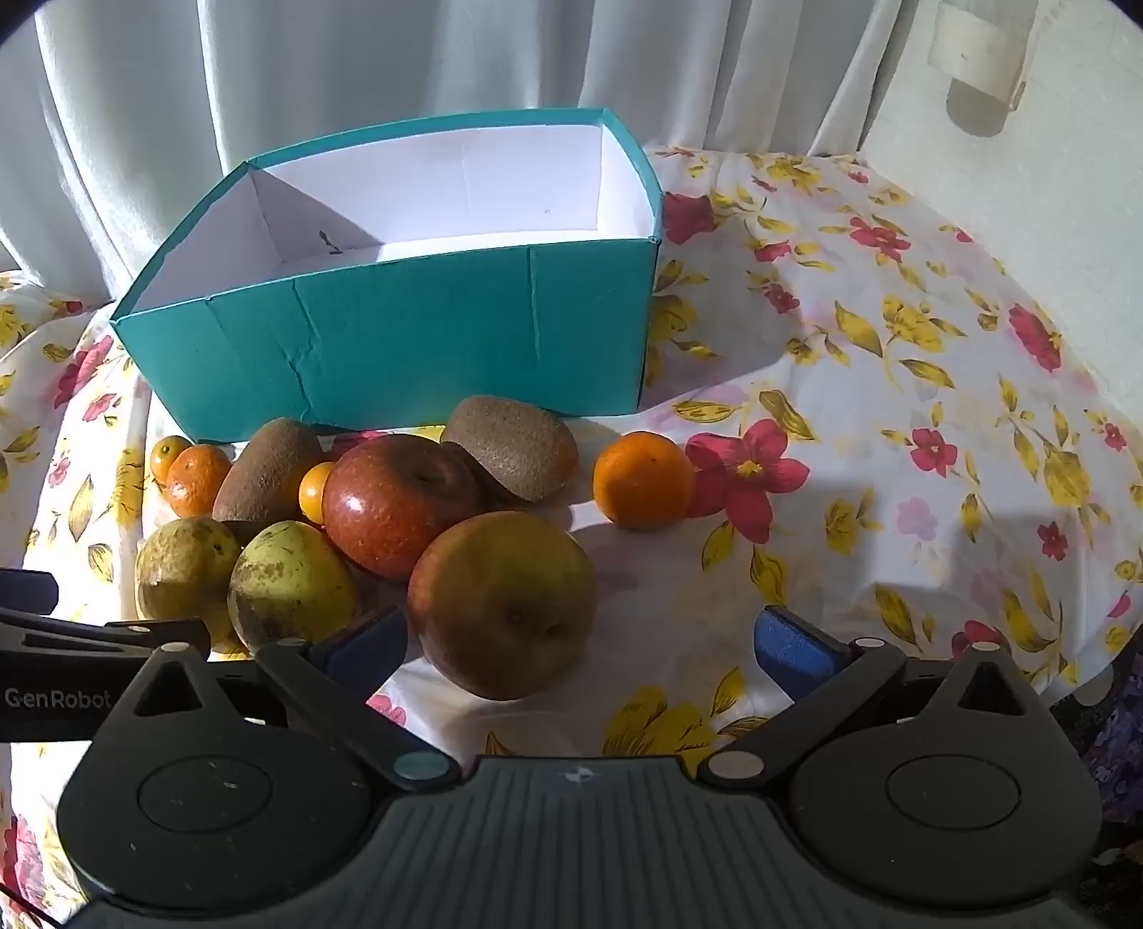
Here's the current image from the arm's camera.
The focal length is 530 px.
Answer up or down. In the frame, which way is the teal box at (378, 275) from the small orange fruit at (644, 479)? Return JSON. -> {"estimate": "up"}
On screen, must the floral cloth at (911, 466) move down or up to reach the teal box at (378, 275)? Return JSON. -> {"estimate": "up"}
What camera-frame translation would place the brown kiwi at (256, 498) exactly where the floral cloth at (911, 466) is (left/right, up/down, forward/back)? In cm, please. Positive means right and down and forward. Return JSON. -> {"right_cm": 34.6, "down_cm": -1.7, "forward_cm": 5.2}
